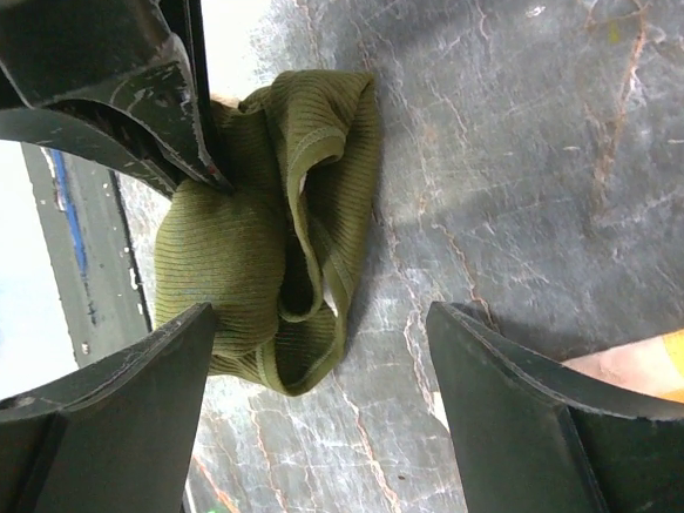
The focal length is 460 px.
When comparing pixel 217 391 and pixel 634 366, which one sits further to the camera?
pixel 217 391

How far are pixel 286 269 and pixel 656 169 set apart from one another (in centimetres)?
11.5

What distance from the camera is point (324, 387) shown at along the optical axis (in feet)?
0.637

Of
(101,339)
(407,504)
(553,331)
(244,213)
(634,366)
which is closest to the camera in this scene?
(634,366)

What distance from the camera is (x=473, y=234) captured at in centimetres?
14.1

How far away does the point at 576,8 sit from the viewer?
11.3cm

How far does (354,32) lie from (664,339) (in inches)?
4.95

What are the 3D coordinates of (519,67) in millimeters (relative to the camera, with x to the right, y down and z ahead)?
(48, -51, 124)

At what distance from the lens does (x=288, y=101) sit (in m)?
0.141

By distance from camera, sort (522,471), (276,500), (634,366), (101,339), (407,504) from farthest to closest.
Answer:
(101,339) → (276,500) → (407,504) → (634,366) → (522,471)

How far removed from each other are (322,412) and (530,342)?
9.8cm

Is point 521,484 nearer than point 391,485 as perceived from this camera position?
Yes

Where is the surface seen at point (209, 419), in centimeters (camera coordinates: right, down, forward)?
(-7.4, 9.1, 25.4)

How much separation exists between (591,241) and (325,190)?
0.267 ft

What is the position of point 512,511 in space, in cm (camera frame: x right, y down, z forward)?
(3.2, 4.9, 8.9)

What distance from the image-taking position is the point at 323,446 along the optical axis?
202 millimetres

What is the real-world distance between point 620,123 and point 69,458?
5.22 inches

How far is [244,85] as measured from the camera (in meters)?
0.186

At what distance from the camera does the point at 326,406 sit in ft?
0.643

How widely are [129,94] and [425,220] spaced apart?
0.316 ft

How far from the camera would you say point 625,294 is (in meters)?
0.120

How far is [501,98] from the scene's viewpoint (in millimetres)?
128
